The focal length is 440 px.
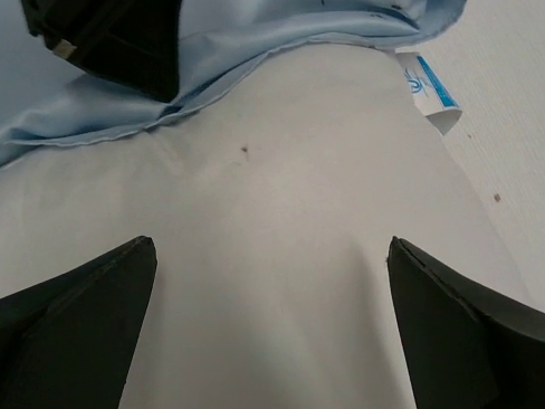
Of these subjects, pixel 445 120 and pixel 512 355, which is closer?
pixel 512 355

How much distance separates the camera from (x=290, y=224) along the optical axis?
18.4cm

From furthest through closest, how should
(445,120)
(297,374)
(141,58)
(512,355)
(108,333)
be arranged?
(445,120), (141,58), (297,374), (108,333), (512,355)

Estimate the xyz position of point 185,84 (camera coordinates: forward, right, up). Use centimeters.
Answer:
(25.4, -5.0, 6.9)

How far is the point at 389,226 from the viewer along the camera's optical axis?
0.190m

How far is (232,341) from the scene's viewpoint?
17.2 centimetres

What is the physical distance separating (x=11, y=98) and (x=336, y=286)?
316 millimetres

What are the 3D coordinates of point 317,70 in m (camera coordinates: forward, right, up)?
(0.227, 0.024, 0.070)

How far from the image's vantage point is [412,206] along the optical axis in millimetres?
197

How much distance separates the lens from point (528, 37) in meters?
0.367

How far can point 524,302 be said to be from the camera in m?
0.213

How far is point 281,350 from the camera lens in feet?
0.563

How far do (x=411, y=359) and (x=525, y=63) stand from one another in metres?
0.343

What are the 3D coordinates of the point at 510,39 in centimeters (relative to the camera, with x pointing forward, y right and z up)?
(36.7, 20.7, 14.3)

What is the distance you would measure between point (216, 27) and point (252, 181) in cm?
22.0

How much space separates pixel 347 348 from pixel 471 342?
0.320ft

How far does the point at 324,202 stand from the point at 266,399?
8.2 centimetres

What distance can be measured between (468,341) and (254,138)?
139 millimetres

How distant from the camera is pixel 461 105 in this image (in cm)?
35.9

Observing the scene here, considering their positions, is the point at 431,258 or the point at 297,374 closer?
the point at 431,258

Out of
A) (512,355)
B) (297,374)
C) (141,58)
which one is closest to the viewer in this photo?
(512,355)

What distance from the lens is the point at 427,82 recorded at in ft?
0.960
